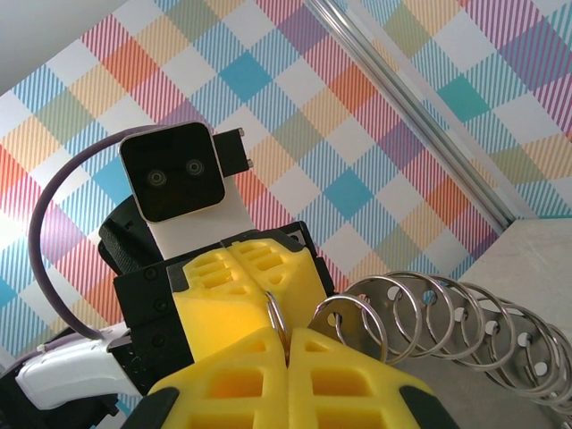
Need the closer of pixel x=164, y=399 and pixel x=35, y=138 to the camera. pixel x=164, y=399
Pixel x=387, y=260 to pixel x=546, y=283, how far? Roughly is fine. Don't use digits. thirty centimetres
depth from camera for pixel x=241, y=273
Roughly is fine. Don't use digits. twelve centimetres
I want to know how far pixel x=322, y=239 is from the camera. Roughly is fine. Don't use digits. seventy-nine centimetres
